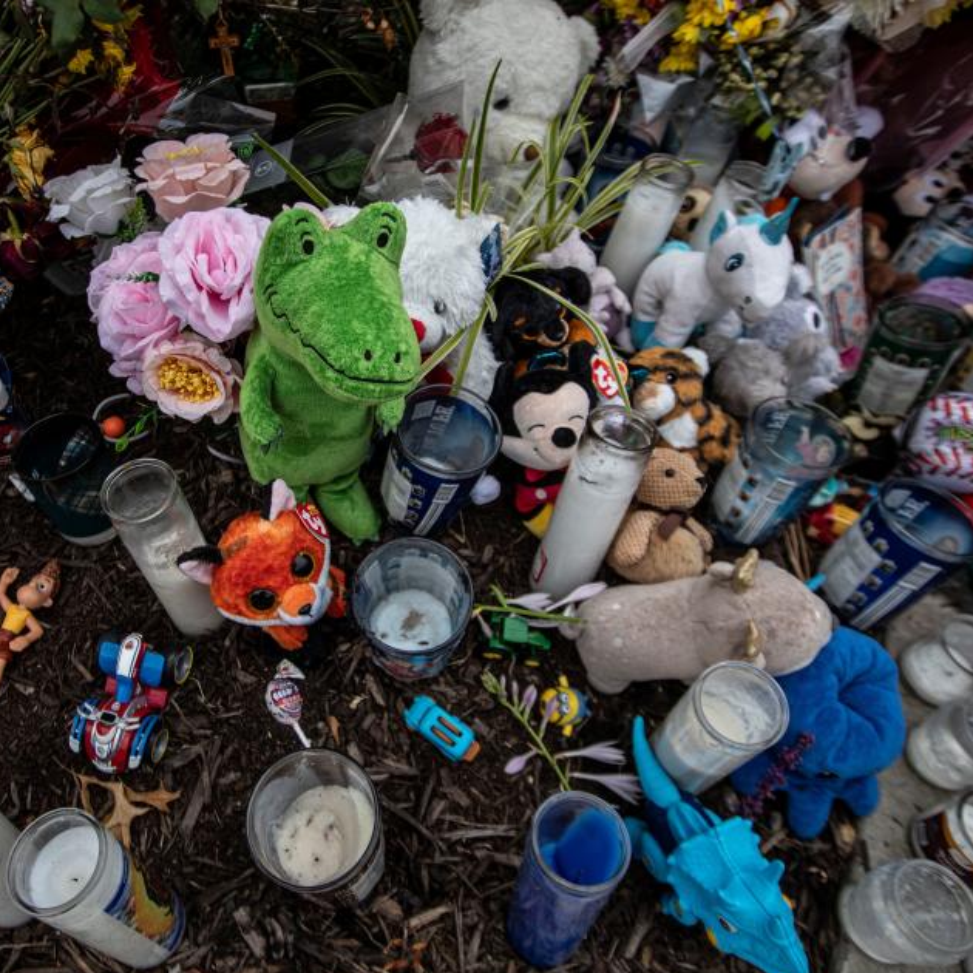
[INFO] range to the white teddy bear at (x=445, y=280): 66.4 cm.
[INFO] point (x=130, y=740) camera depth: 61.1 cm.
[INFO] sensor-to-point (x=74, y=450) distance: 73.4 cm.
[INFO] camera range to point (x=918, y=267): 94.1 cm.
